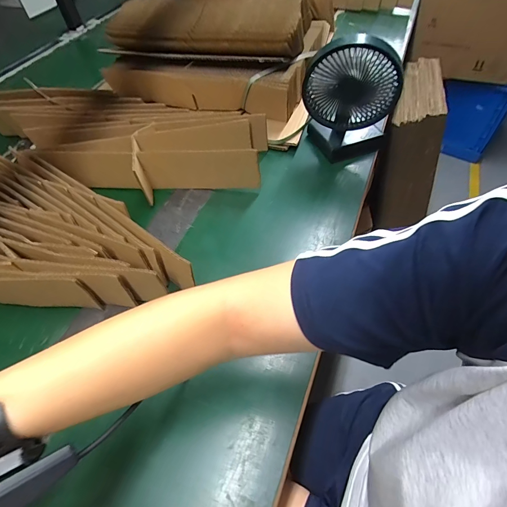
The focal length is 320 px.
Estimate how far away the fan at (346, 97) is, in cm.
61.0
